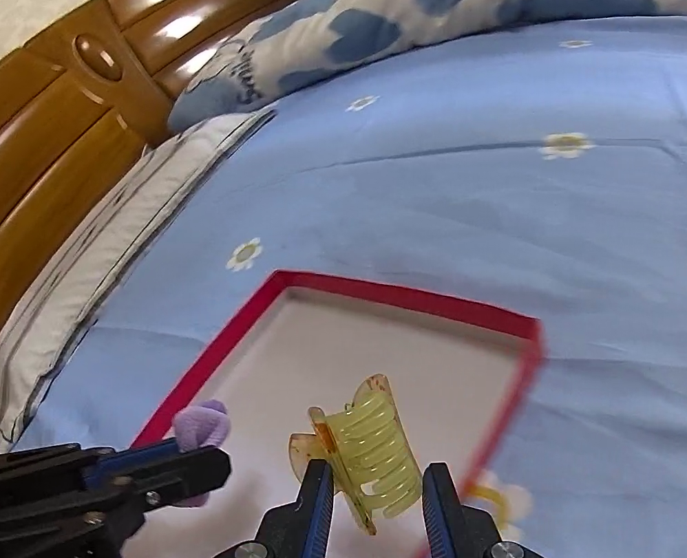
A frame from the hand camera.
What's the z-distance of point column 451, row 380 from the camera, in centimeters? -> 21.3 centimeters
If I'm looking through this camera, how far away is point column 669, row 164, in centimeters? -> 24.5 centimeters
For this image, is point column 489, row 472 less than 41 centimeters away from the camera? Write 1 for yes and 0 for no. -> 1
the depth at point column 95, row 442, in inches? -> 13.1 inches
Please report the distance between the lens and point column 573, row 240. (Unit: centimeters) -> 24.1 centimeters
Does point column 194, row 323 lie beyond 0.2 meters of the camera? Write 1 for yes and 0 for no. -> 1
